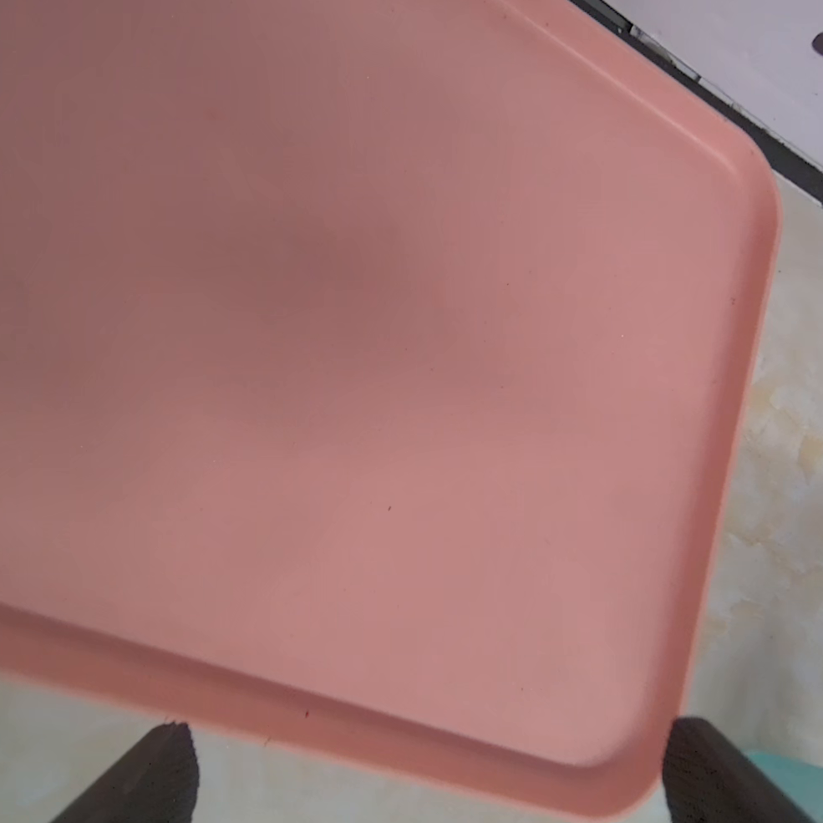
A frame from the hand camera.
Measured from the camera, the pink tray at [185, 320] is 177 millimeters away.
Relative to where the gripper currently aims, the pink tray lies 74 millimeters left and 39 millimeters up.
